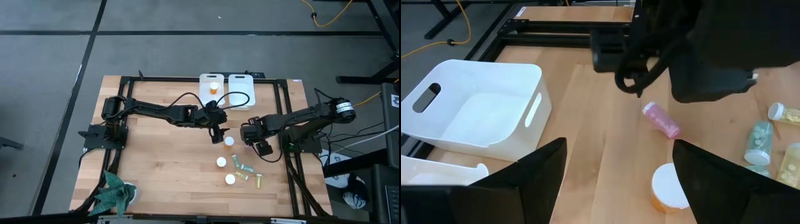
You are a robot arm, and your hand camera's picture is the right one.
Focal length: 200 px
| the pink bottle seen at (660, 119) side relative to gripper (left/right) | Right |
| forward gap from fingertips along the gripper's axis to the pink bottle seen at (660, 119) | 0.199m |
